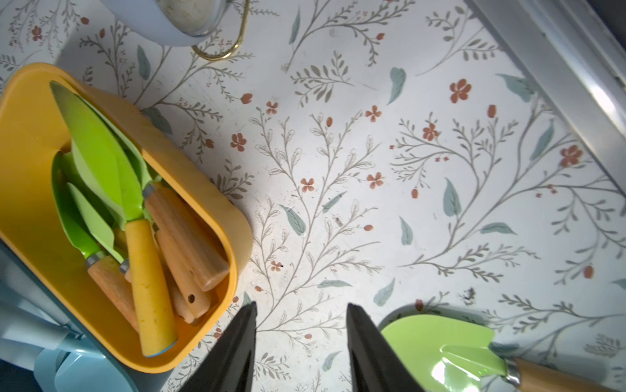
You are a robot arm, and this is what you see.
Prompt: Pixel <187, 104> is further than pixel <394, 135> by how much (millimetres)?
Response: 30 mm.

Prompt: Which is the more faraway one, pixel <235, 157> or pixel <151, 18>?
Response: Pixel <235, 157>.

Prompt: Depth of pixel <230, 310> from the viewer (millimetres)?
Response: 249 mm.

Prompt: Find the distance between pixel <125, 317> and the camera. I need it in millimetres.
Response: 210 mm.

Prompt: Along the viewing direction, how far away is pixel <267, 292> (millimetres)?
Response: 238 mm.

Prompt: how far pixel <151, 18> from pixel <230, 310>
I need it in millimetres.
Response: 253 mm.

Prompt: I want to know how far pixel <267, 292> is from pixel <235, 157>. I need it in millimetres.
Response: 138 mm.

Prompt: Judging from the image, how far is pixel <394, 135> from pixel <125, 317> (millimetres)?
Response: 297 mm.

